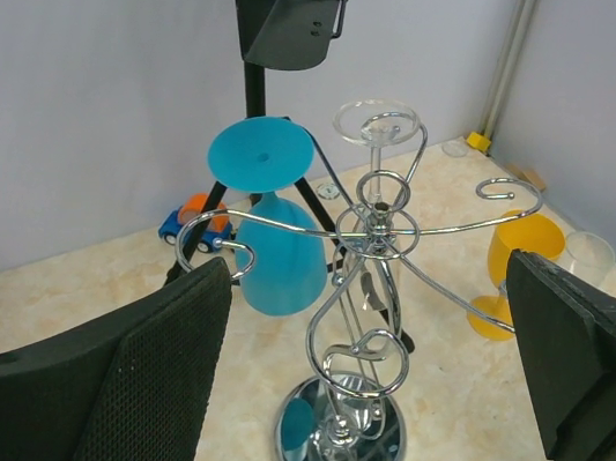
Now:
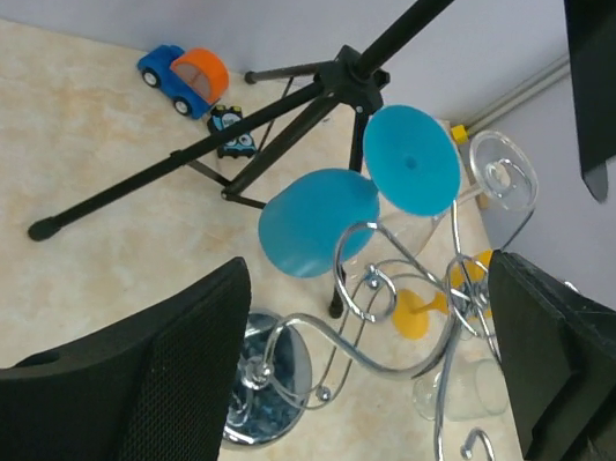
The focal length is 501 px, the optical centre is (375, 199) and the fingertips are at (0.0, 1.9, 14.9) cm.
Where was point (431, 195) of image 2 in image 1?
[287, 171]
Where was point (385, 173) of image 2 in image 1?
[237, 174]
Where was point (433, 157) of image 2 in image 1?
[281, 144]
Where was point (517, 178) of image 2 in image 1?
[397, 121]
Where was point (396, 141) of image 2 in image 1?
[243, 147]
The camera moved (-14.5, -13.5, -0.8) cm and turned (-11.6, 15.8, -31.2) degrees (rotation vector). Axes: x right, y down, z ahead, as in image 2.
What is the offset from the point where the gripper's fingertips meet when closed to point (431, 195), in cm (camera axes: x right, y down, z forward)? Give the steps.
Same point in image 1: (287, 171)
Lens distortion: small
Without the rotation = (287, 171) rotated by (11.6, -15.8, 31.2) degrees = (194, -24)
Parallax in x = 194 - 431 = -237 px
Pixels from centre = 194 - 375 = -181 px
Depth = (focal length · move right - pixels from centre · move ahead) / parallax = (501 · (-14.5) - (-181) · (-0.8)) / (-237) = (-7264.5 - 144.8) / (-237) = -7409.3 / (-237) = 31.3 cm
Right of the camera = (x - centre x) · depth / focal length = (431 - 375) · 31.3 / 501 = 3.5 cm
Down from the camera = (y - centre y) · depth / focal length = (195 - 199) · 31.3 / 501 = -0.2 cm
From the fingertips = (right, down, depth) - fingertips = (3.5, -0.2, 31.3) - (0.0, 1.9, 14.9) = (3.5, -2.1, 16.4) cm
Would closing now pinch that exact spot? no
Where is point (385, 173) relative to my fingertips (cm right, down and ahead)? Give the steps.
Same point in image 1: (237, 174)
Lens distortion: small
Without the rotation = (237, 174) rotated by (11.6, -15.8, 31.2) degrees = (138, -57)
Parallax in x = 138 - 385 = -247 px
Pixels from centre = 138 - 375 = -237 px
Depth = (focal length · move right - pixels from centre · move ahead) / parallax = (501 · (-14.5) - (-237) · (-0.8)) / (-247) = (-7264.5 - 189.6) / (-247) = -7454.1 / (-247) = 30.2 cm
Right of the camera = (x - centre x) · depth / focal length = (385 - 375) · 30.2 / 501 = 0.6 cm
Down from the camera = (y - centre y) · depth / focal length = (173 - 199) · 30.2 / 501 = -1.6 cm
From the fingertips = (right, down, depth) - fingertips = (0.6, -1.6, 30.2) - (0.0, 1.9, 14.9) = (0.6, -3.5, 15.3) cm
Would closing now pinch that exact spot? no
